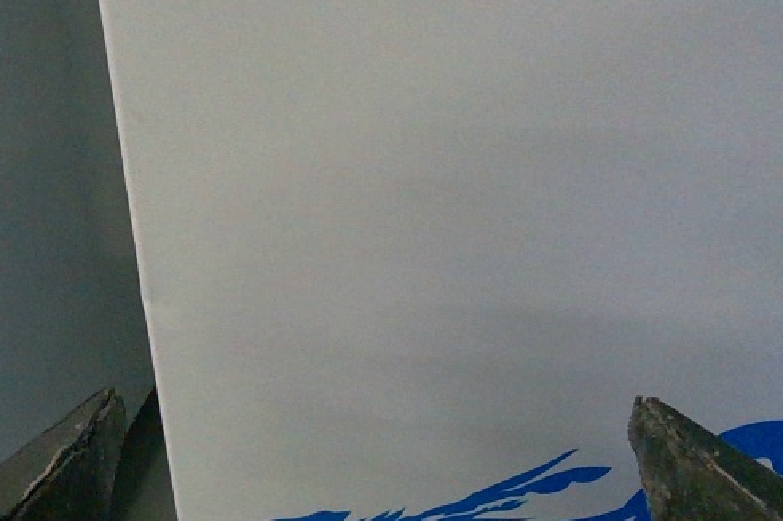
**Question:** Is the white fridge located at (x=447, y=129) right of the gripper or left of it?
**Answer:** right

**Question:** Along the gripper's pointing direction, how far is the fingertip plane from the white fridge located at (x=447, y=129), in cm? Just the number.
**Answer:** 7.3

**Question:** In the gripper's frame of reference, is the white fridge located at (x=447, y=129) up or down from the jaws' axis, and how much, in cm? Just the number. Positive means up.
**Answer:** 2.5

